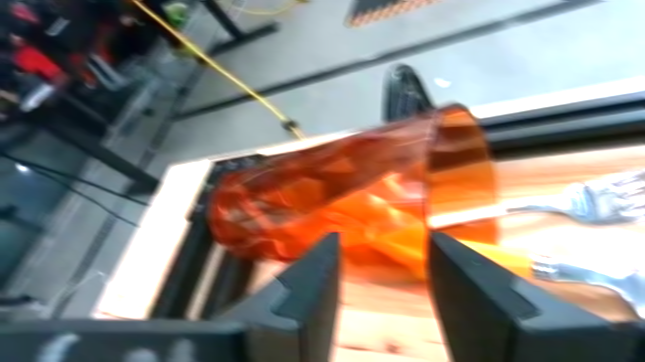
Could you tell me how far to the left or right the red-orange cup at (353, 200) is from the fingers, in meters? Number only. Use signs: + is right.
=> -0.011
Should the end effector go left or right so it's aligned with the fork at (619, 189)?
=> right
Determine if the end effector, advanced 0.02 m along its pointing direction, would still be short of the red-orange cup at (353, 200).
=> Yes.
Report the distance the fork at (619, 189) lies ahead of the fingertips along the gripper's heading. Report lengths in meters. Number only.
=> 0.068
